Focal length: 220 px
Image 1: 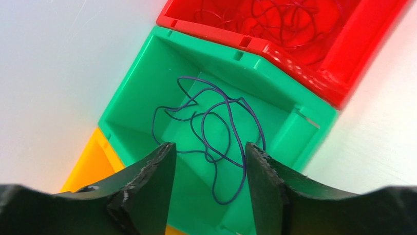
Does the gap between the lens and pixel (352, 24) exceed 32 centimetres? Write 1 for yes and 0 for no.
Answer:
0
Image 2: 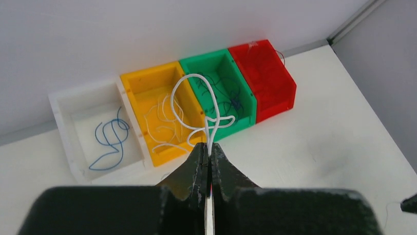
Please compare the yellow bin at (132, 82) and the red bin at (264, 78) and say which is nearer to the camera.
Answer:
the yellow bin
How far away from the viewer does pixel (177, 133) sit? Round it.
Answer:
48 centimetres
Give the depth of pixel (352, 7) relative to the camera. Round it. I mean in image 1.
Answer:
18 centimetres
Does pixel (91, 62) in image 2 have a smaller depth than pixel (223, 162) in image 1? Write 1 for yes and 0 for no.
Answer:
0
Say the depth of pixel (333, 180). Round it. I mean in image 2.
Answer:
54 centimetres
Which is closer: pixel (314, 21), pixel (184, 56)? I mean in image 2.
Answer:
pixel (184, 56)
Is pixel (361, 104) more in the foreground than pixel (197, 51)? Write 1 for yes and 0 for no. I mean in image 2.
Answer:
0
